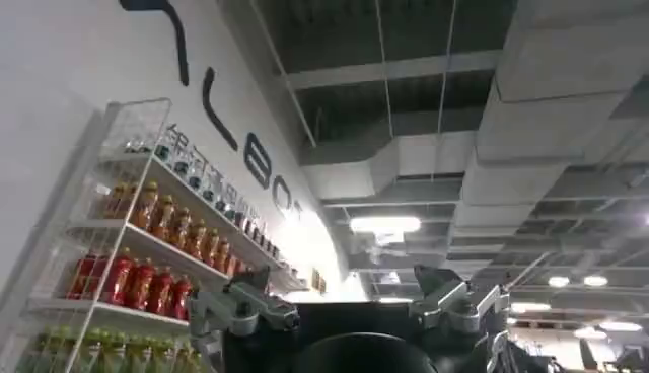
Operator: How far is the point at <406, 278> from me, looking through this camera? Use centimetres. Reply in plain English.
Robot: 423 centimetres from the camera.
